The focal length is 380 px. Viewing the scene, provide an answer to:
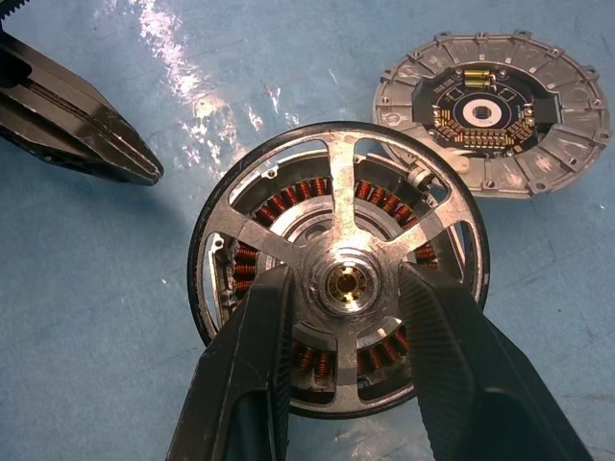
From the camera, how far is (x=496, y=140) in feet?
0.514

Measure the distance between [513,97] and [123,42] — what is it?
20.3 cm

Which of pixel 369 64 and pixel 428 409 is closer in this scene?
pixel 428 409

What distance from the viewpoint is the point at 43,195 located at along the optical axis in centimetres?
18.3

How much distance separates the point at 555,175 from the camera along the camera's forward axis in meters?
0.143

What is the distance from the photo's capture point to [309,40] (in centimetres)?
21.0

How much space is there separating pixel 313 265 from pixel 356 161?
0.032 m

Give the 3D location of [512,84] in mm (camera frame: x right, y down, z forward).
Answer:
(94, -66, 169)

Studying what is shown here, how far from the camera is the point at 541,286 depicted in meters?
0.171

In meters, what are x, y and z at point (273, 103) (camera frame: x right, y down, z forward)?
(-0.016, -0.067, 0.199)

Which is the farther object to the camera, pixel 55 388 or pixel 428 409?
pixel 55 388

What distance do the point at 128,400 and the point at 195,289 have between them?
91 mm

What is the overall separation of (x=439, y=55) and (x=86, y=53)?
18.7 cm

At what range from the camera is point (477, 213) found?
10.0cm

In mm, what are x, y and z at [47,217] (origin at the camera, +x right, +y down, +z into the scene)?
(-123, -6, 180)

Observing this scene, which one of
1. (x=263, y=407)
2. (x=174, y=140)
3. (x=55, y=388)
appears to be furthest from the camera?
(x=174, y=140)

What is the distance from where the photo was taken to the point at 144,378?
160mm

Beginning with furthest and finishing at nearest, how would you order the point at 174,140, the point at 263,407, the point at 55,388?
the point at 174,140 → the point at 55,388 → the point at 263,407

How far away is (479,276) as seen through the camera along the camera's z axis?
10.0 cm

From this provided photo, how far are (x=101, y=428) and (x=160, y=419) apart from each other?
0.024 metres

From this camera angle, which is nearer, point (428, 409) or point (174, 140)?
point (428, 409)

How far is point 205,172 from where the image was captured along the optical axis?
0.616 ft

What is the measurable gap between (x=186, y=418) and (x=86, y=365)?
0.437 feet
